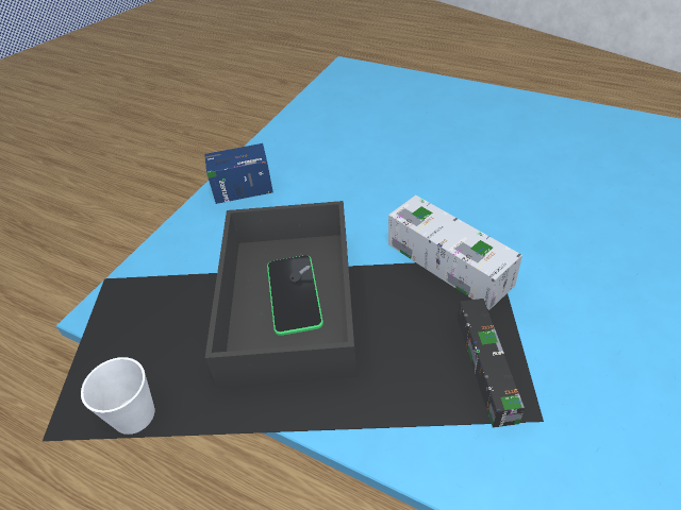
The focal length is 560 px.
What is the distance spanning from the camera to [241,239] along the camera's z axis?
999 millimetres

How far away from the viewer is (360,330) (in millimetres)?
856

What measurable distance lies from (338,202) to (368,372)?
11.86 inches

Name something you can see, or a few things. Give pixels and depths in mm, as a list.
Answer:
- phone (294, 296): 897 mm
- box (238, 173): 1056 mm
- cup (116, 391): 776 mm

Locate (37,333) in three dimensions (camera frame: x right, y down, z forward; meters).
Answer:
(-1.044, 0.270, 1.937)

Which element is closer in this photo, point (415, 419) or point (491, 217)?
point (415, 419)

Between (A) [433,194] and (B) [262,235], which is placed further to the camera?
(A) [433,194]

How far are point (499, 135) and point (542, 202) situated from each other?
0.732 ft

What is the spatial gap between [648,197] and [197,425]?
867 mm

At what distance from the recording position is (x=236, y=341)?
2.801 ft

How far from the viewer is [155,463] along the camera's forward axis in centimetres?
157.8

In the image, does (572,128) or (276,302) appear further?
(572,128)

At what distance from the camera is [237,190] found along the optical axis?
108.2cm

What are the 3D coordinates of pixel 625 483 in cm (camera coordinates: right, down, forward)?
(34.1, 27.5, 67.4)

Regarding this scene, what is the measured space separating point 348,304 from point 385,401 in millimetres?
142

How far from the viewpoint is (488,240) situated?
2.858 ft

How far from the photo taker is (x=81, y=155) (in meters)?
2.680

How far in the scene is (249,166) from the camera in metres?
1.049
